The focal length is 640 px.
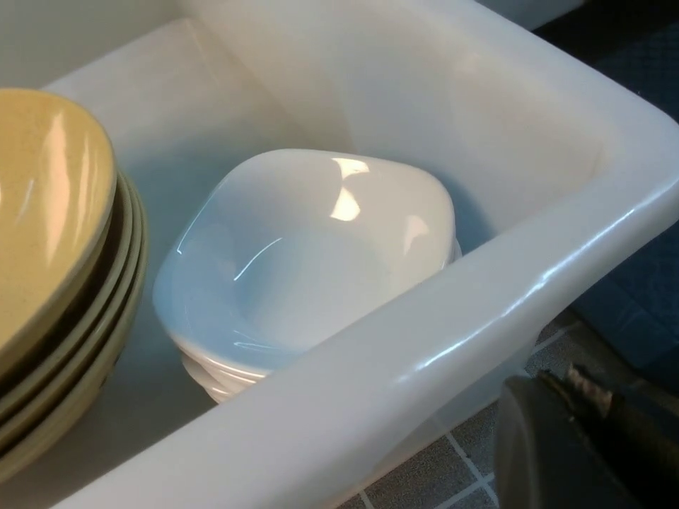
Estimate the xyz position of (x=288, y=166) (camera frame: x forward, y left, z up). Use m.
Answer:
(0.337, 0.027, 0.047)

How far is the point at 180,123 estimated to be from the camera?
49.0cm

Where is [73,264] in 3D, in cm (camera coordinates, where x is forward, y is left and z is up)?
(25.3, 10.7, -0.4)

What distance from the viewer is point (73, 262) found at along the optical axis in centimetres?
25.4

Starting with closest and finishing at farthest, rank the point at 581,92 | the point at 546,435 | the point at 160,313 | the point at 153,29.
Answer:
the point at 546,435 → the point at 581,92 → the point at 160,313 → the point at 153,29

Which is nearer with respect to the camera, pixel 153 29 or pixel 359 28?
pixel 359 28

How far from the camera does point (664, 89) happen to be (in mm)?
413

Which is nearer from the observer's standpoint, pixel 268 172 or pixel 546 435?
pixel 546 435

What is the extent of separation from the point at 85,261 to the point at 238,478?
141mm

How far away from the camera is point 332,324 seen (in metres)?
0.303

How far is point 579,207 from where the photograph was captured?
0.661 ft

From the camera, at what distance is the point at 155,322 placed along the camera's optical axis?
0.372 m

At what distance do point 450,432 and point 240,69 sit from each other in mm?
345

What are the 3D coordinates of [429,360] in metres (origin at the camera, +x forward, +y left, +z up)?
(0.172, -0.024, -0.028)

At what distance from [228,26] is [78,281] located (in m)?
0.311

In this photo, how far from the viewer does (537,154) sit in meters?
0.250

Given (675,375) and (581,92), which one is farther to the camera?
(675,375)

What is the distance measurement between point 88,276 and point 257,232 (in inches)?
3.66

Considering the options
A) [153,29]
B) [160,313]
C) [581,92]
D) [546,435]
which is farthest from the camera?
[153,29]

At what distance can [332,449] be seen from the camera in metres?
0.161

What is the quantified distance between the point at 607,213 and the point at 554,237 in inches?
0.74

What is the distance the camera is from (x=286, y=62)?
0.432 metres

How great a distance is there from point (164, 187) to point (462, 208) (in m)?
0.226
